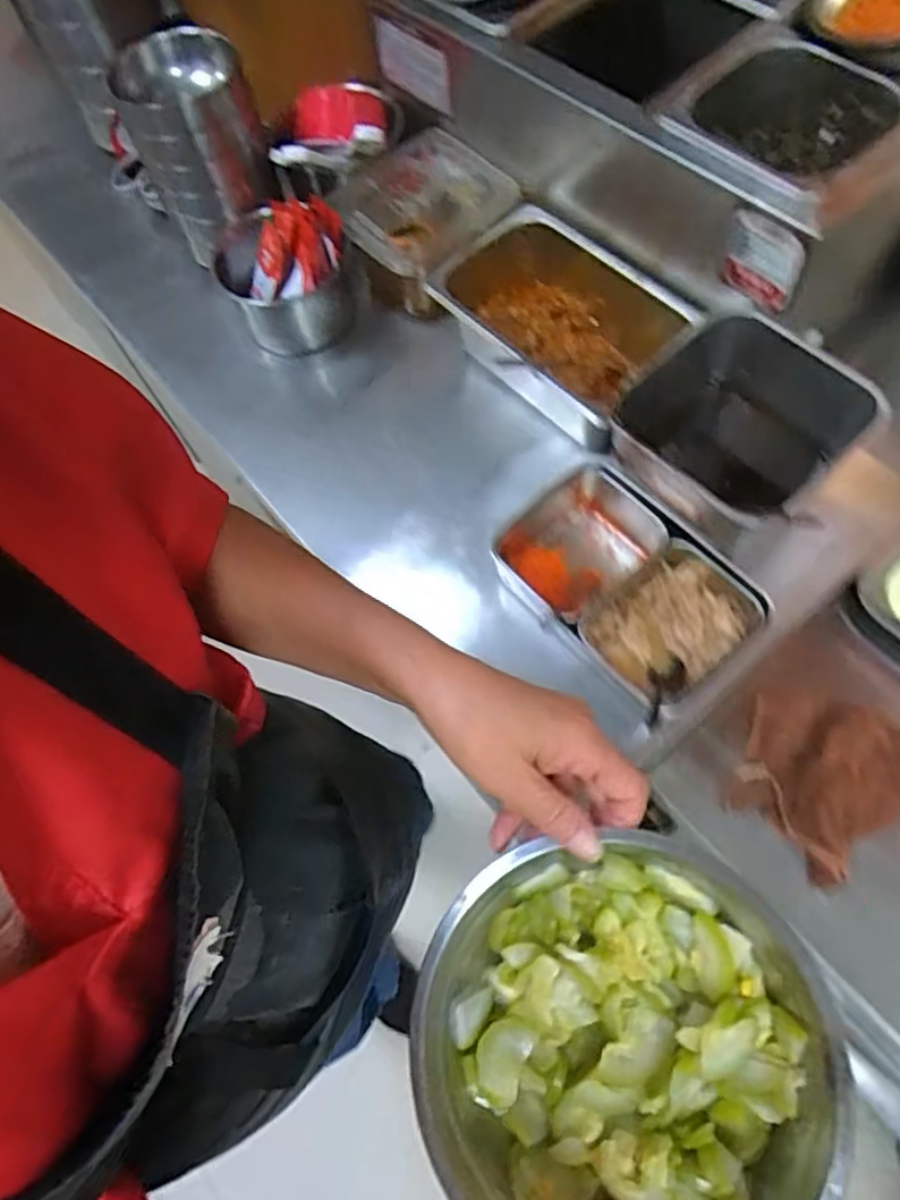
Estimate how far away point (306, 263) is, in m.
0.78
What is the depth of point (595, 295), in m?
0.70
